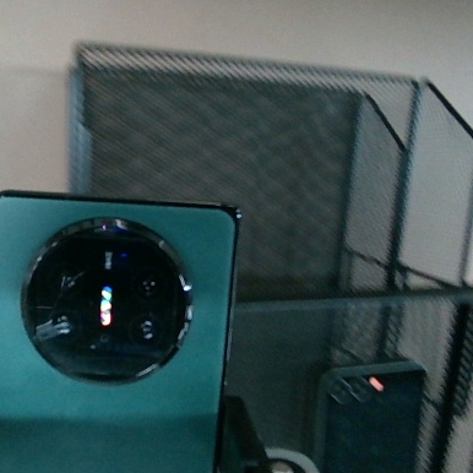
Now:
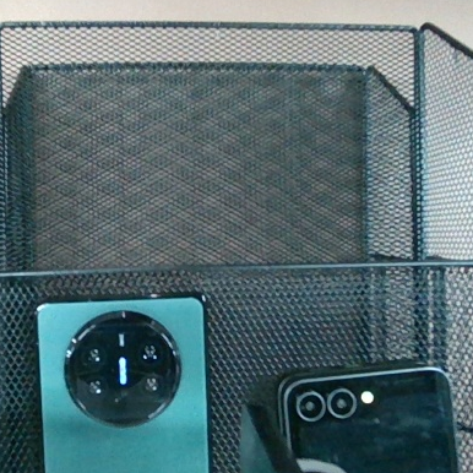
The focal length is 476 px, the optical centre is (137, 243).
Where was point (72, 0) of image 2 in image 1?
[110, 12]
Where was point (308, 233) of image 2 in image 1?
[302, 236]
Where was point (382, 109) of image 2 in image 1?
[371, 136]
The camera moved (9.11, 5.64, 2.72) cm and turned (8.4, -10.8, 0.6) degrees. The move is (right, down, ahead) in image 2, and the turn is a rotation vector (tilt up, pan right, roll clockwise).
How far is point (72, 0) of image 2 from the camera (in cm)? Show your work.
Match in image 1: (110, 12)
Lens distortion: small
Corrected for the turn = (110, 12) rotated by (-8.4, 10.8, -0.6) degrees = (197, 92)
Disparity in x = 197 − 72 = 125 px
Pixels from centre = 197 − 137 = 60 px
Depth = (focal length × move right − pixels from centre × move ahead) / disparity = (476 × 9.11 − 60 × 2.72) / 125 = (4336.36 − 163.2) / 125 = 4173.16 / 125 = 33.4 cm
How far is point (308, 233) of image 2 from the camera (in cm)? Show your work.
Match in image 1: (302, 236)
Lens distortion: small
Corrected for the turn = (302, 236) rotated by (-8.4, 10.8, -0.6) degrees = (413, 307)
Disparity in x = 413 − 308 = 105 px
Pixels from centre = 413 − 137 = 276 px
Depth = (focal length × move right − pixels from centre × move ahead) / disparity = (476 × 9.11 − 276 × 2.72) / 105 = (4336.36 − 750.72) / 105 = 3585.64 / 105 = 34.1 cm
